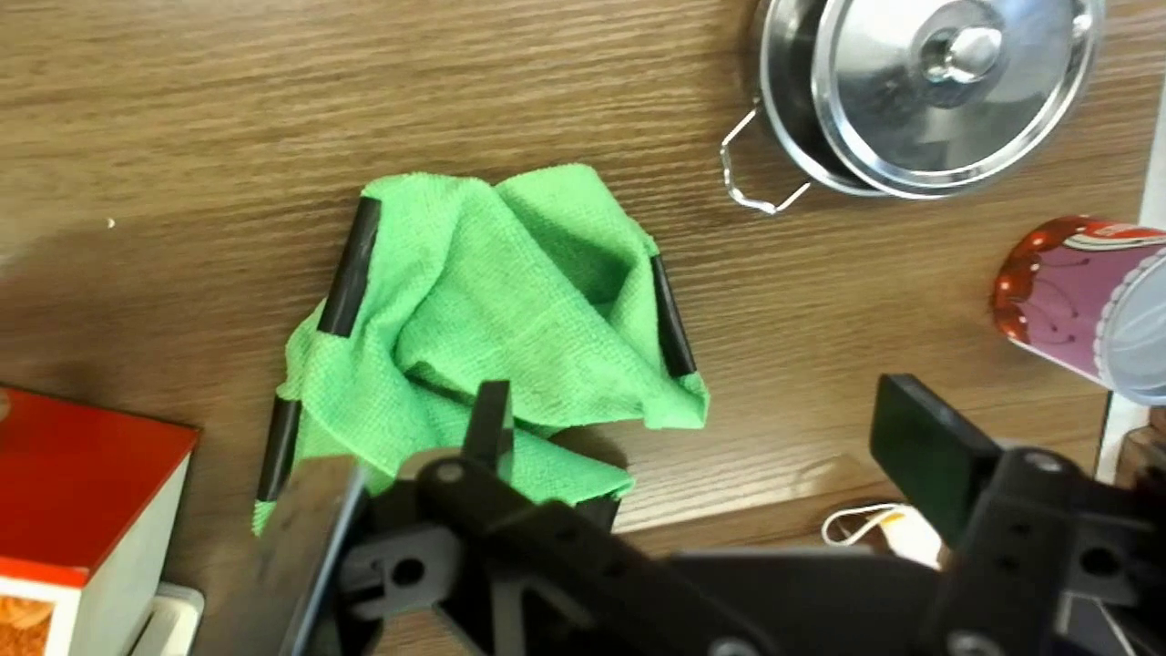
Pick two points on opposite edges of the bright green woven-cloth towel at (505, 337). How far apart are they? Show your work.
Real size ≈ 14.1 cm
Edges: (286, 350), (656, 329)
Apparent size = √((656 - 286)² + (350 - 329)²) = 371 px
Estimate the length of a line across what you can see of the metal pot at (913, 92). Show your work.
Real size ≈ 11.5 cm
Edges: (753, 107), (1069, 107)
Apparent size = 1069 - 753 = 316 px
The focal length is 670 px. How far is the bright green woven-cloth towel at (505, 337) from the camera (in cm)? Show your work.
Distance from the camera = focal length × real size / apparent size = 670 × 14.1 / 371 = 25.5 cm
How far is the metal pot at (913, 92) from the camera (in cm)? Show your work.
Distance from the camera = focal length × real size / apparent size = 670 × 11.5 / 316 = 24.4 cm
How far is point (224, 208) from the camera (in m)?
0.243
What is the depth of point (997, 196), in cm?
28.4
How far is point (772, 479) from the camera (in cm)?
31.9
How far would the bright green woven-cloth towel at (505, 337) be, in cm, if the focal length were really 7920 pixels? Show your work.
Distance from the camera = focal length × real size / apparent size = 7920 × 14.1 / 371 = 301.0 cm
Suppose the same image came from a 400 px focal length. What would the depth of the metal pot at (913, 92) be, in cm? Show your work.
Distance from the camera = focal length × real size / apparent size = 400 × 11.5 / 316 = 14.6 cm
